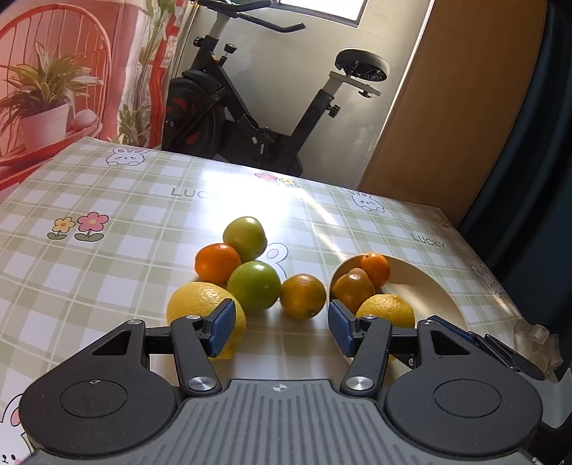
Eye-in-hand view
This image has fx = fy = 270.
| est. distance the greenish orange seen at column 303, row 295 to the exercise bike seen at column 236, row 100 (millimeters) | 1014 |
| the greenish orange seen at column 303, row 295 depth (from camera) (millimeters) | 225 |
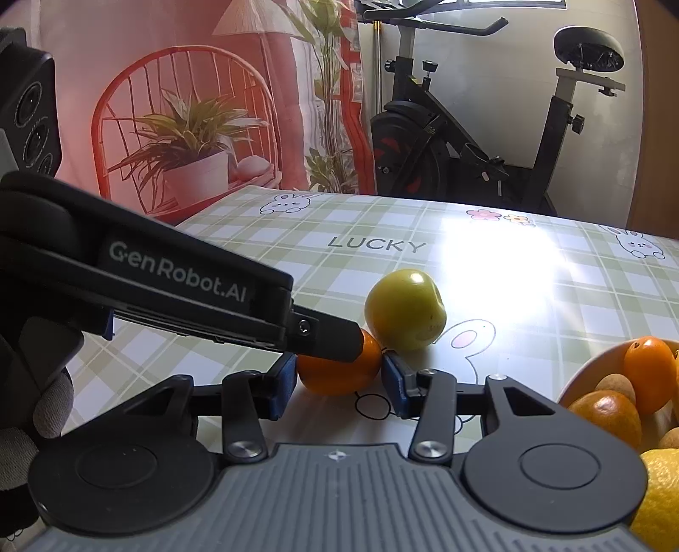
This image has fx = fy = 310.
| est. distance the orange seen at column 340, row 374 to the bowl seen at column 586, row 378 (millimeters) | 119 |
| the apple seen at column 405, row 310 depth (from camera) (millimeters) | 160 |
